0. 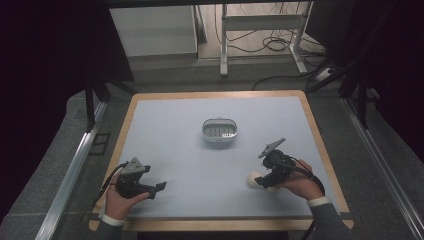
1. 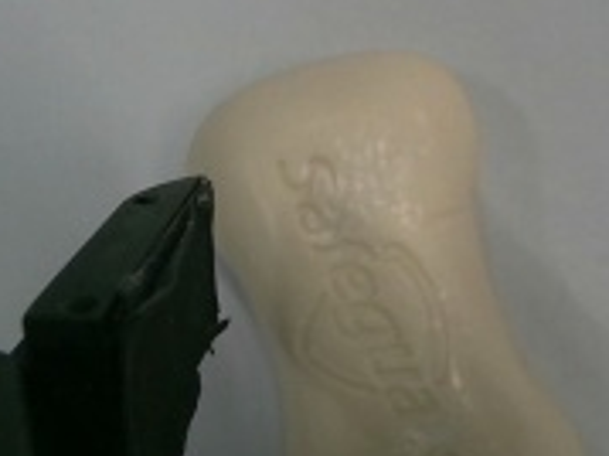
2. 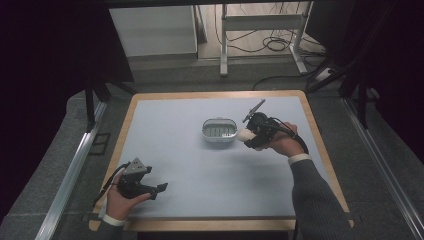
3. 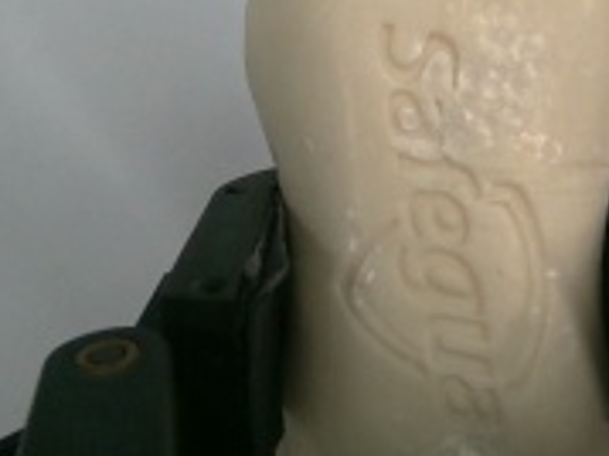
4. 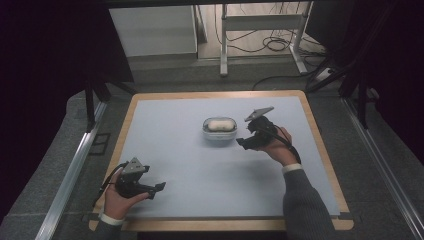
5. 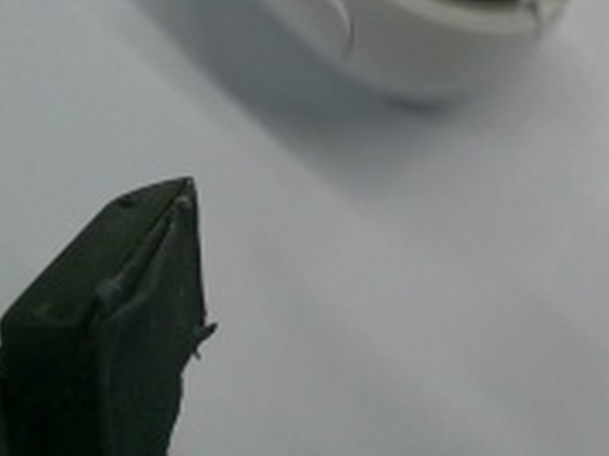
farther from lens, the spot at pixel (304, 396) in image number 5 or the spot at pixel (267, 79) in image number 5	The spot at pixel (267, 79) in image number 5.
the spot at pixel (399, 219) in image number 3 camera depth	8.2 centimetres.
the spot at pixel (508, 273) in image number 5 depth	19.7 centimetres.
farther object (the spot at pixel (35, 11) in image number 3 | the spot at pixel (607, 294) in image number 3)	The spot at pixel (35, 11) in image number 3.
